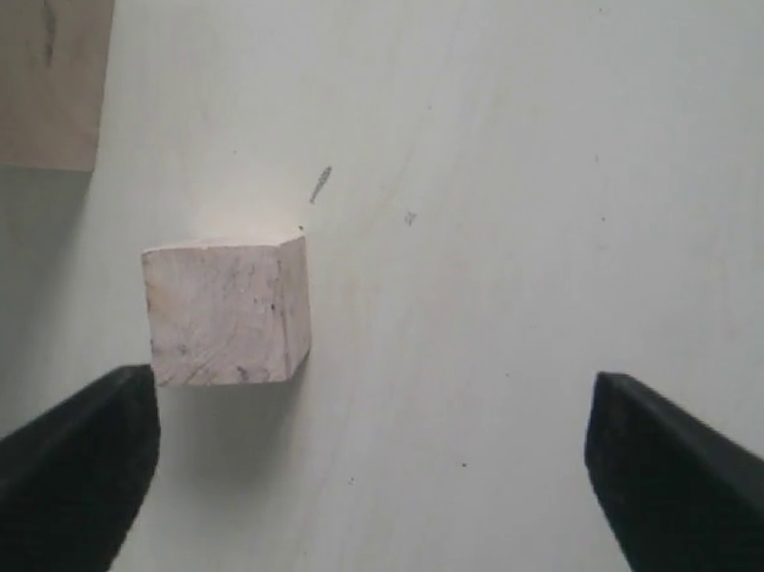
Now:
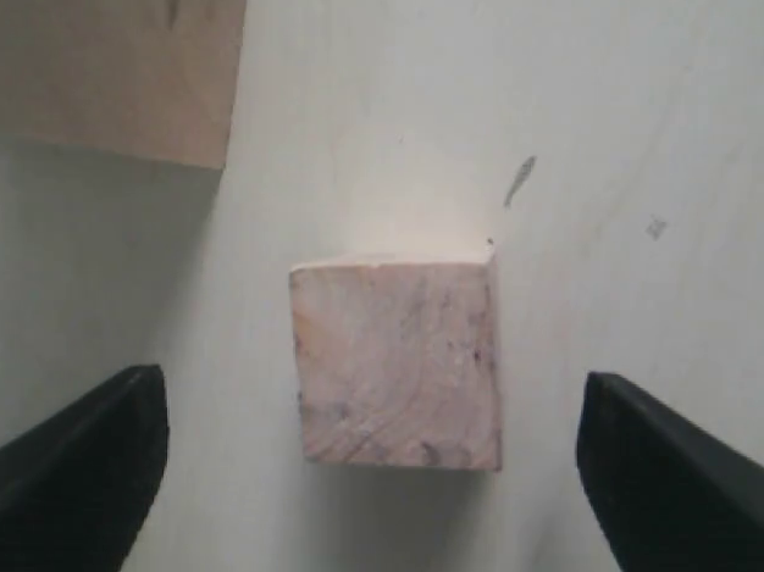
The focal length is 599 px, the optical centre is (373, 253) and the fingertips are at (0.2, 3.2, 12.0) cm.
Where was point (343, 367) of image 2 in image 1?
[182, 319]
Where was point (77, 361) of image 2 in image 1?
out of view
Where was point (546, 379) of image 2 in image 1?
[339, 325]
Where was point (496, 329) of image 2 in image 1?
[292, 289]
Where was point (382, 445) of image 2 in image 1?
[210, 371]
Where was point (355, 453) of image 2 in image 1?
[192, 377]
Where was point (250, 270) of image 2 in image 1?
[115, 252]
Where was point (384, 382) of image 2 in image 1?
[211, 328]
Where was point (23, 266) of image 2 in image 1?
out of view
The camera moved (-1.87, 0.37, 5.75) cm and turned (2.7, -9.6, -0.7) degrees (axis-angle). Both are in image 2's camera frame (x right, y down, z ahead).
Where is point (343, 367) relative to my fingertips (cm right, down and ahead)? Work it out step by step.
In image 1: (182, 319)
Lens distortion: small
Corrected for the turn = (182, 319) rotated by (-2.7, 9.6, 0.7) degrees = (286, 343)
Disparity in x = 286 − 343 = -57 px
Pixels from centre = 286 − 373 = -87 px
Depth = (focal length × move right − pixels from centre × move ahead) ÷ disparity = (599 × (-1.87) − (-87) × 5.75) ÷ (-57) = (-1120.13 − (-500.25)) ÷ (-57) = -619.88 ÷ (-57) = 10.9 cm
Right of the camera = (x − centre x) × depth ÷ focal length = (343 − 373) × 10.9 ÷ 599 = -0.5 cm
Down from the camera = (y − centre y) × depth ÷ focal length = (367 − 253) × 10.9 ÷ 599 = 2.1 cm
From the fingertips = (right, down, depth) − fingertips = (-0.5, 2.1, 10.9) − (0.2, 3.2, 12.0) = (-0.7, -1.1, -1.1) cm
Between the fingers? maybe
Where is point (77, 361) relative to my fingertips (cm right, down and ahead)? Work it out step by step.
In image 1: out of view, so can't triangulate
Estimated depth ≈ 17.7 cm
Right of the camera = (x − centre x) × depth ÷ focal length = (77 − 373) × 17.7 ÷ 599 = -8.7 cm
Down from the camera = (y − centre y) × depth ÷ focal length = (361 − 253) × 17.7 ÷ 599 = 3.2 cm
From the fingertips = (right, down, depth) − fingertips = (-8.7, 3.2, 17.7) − (0.2, 3.2, 12.0) = (-8.9, 0.0, 5.7) cm
Between the fingers? no
